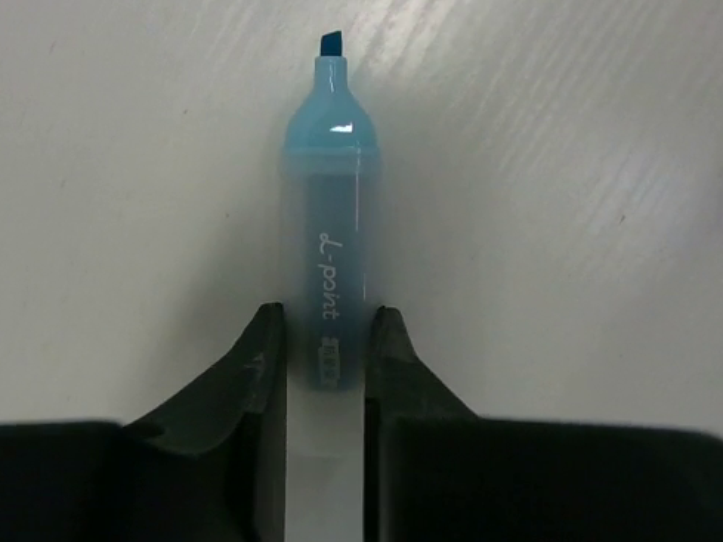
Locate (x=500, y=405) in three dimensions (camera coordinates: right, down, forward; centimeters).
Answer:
(3.8, 3.7, 16.2)

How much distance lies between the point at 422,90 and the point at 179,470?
0.355 feet

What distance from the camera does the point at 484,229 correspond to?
0.15 meters

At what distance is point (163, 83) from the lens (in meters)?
0.14

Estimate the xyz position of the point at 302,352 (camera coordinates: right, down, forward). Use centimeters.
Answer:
(-1.4, 2.0, 14.1)

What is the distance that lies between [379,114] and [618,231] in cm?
6.9

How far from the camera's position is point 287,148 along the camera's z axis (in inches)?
5.16

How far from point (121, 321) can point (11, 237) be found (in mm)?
36

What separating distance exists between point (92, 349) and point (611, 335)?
0.464ft

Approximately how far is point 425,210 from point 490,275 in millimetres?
25

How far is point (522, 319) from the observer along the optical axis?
15.6 centimetres

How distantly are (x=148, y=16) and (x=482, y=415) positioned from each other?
12.0cm

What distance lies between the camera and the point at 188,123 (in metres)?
0.14

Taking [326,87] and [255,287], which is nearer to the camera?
[326,87]

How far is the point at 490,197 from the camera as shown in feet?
0.48

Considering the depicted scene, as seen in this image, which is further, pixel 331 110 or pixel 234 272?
pixel 234 272

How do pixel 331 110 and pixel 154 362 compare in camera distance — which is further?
pixel 154 362

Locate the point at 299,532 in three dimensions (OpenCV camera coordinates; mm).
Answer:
(-18, 77, 172)

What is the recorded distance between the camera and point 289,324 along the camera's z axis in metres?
0.14

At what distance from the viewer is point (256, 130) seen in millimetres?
143

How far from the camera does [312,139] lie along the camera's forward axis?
0.13 metres
